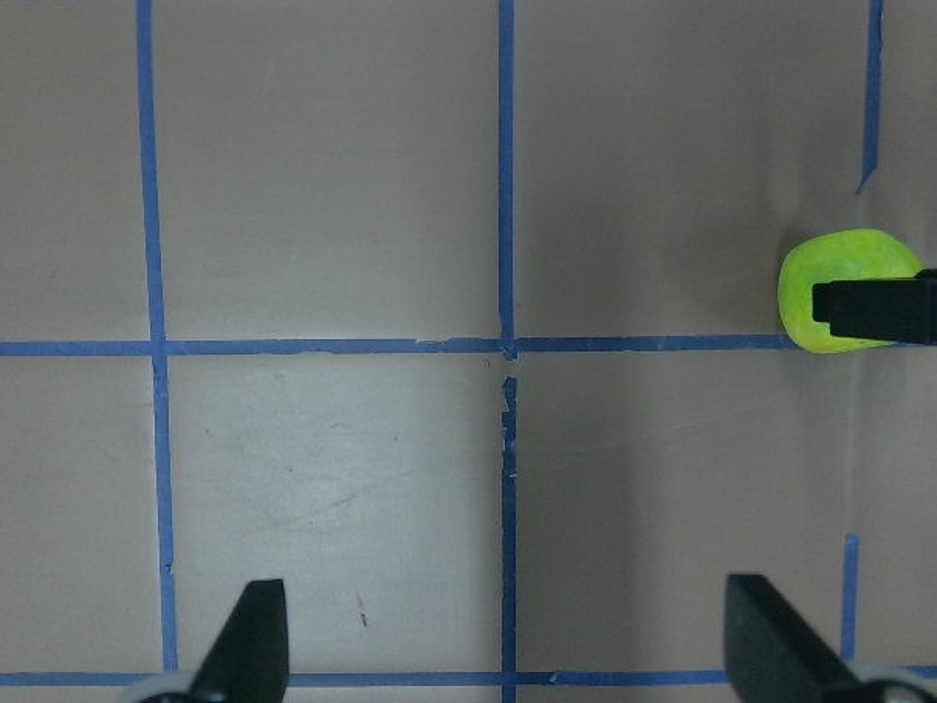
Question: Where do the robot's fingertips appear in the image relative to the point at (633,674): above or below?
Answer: above

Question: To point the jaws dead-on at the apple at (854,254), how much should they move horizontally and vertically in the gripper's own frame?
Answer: right: 9.0 in and up: 2.9 in

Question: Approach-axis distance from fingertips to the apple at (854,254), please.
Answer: 10.9 in

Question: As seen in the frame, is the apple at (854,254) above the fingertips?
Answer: yes

